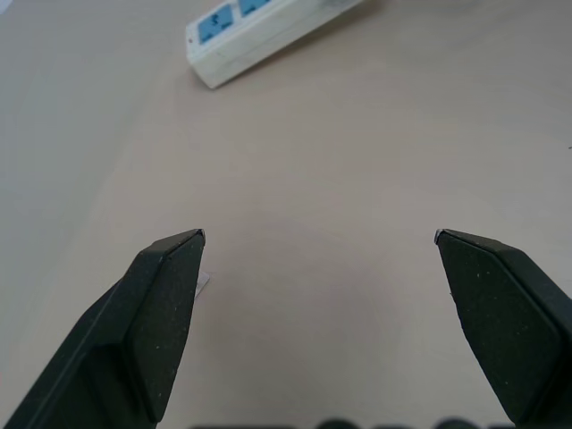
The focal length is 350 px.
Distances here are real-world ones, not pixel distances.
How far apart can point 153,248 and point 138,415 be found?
0.110 ft

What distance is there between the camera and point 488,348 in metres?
0.079

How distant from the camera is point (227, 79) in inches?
11.65

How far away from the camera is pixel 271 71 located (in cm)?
28.7

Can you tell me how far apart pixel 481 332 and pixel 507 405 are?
0.015m

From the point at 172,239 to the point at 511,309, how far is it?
0.077 m

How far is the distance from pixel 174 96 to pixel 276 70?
0.316ft

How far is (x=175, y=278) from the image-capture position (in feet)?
0.260

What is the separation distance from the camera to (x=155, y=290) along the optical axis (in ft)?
0.224

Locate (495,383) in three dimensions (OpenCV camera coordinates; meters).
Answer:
(0.046, 0.037, 0.077)

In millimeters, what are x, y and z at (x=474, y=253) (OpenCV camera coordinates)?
(44, 9, 82)

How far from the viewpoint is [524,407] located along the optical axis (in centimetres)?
6.7

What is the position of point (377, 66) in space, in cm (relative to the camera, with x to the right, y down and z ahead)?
(6.6, -10.8, 25.4)

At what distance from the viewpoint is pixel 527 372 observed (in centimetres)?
6.6

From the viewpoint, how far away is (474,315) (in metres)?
0.085

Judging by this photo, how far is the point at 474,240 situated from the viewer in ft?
0.276
